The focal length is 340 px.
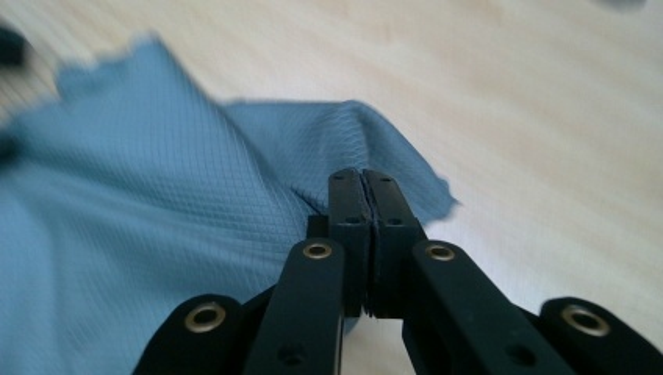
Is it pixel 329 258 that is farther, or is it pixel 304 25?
pixel 304 25

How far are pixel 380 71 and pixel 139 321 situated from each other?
0.167 m

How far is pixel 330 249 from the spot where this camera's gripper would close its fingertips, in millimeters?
43

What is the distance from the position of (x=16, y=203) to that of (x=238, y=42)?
5.23 inches

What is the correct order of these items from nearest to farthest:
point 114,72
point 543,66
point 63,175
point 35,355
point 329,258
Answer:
point 329,258, point 35,355, point 63,175, point 114,72, point 543,66

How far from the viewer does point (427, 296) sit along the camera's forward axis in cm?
6.4

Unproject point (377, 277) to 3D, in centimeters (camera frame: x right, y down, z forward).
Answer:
(1.1, 2.1, 7.9)

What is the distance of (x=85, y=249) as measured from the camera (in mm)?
130

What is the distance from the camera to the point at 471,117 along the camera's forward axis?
18.6 cm

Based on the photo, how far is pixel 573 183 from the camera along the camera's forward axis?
0.565ft

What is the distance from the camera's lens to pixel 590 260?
156 mm

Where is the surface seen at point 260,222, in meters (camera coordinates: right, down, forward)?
(-0.027, 0.013, 0.129)

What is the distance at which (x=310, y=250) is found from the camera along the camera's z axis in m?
0.072

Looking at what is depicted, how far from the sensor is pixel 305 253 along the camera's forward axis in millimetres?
70

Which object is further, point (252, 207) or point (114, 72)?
point (114, 72)

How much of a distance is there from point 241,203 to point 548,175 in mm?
152

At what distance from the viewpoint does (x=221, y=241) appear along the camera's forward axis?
0.130 meters

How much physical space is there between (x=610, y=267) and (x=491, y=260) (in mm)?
56

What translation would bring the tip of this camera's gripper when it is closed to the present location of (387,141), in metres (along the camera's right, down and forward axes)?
(0.018, -0.028, 0.050)

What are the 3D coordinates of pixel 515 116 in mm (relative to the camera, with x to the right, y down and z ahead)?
(102, -39, 188)

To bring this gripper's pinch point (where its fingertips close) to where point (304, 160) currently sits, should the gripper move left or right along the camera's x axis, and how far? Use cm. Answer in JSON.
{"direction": "left", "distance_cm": 2.1}

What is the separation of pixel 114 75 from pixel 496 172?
206 millimetres

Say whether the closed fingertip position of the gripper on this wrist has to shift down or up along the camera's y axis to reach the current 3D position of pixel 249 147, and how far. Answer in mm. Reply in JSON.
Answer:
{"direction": "up", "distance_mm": 25}

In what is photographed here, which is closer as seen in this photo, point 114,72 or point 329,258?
point 329,258

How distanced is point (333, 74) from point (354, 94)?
0.018 metres

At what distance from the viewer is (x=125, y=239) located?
5.10 inches

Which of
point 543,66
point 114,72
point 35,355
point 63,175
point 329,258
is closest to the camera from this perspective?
point 329,258
